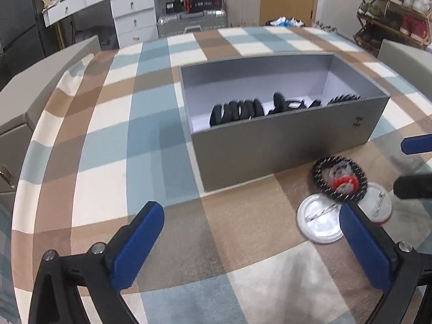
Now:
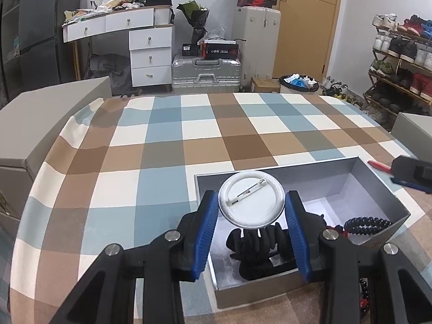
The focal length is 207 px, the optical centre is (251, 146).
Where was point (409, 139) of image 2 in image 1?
[395, 63]
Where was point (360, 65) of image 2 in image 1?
[348, 9]
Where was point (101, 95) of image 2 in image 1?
[91, 51]
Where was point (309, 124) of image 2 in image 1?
[292, 46]
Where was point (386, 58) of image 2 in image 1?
[374, 2]
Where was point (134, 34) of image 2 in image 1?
[115, 2]
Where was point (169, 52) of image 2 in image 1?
[153, 13]
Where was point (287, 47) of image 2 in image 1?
out of view
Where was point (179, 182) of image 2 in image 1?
[168, 95]
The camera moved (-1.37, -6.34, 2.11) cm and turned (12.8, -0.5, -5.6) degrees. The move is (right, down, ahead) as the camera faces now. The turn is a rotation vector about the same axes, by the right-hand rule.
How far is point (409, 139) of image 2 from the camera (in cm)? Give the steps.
Match in image 1: (395, 63)
Lens distortion: too large to triangulate
Depth ≈ 42.7 cm
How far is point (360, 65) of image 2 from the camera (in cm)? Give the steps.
Match in image 1: (348, 9)
Lens distortion: too large to triangulate
Depth ≈ 182.8 cm
